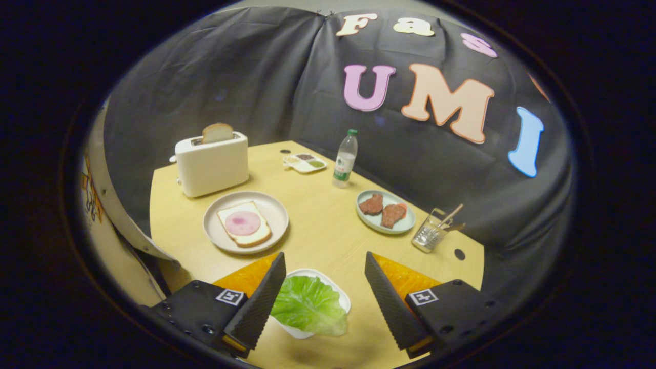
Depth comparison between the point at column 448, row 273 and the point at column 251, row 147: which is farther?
My answer is the point at column 251, row 147.

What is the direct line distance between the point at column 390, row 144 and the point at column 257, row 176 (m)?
Roughly 0.562 m.

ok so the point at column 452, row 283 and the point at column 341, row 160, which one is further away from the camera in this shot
Probably the point at column 341, row 160.

